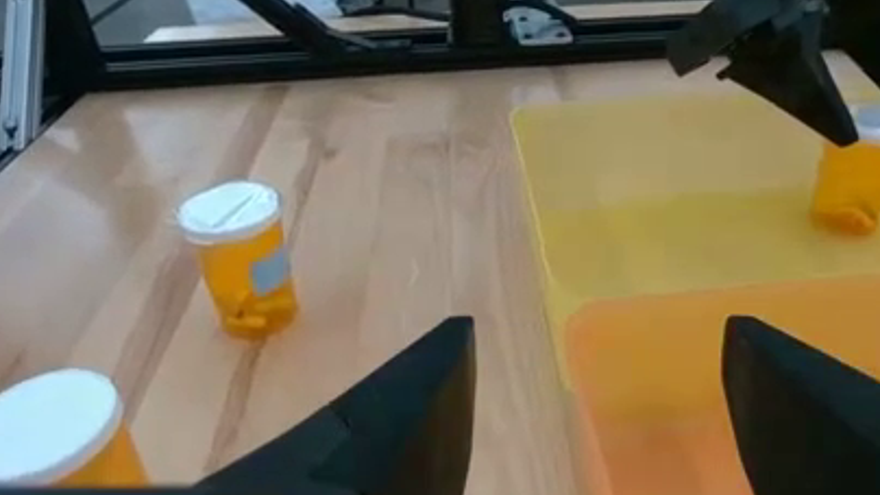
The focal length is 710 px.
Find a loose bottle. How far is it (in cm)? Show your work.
Position in the image: (240, 256)
Opposite edges: (219, 186), (279, 328)
Span in the image = sqrt((279 - 219)**2 + (328 - 186)**2) = 154 px
Physical span ~ 7.6 cm
Distance from the camera = focal length * physical span / span in the image = 710 * 7.6 / 154 = 35.0 cm
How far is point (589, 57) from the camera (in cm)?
65.6
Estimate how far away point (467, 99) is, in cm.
59.4
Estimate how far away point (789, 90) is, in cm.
37.0
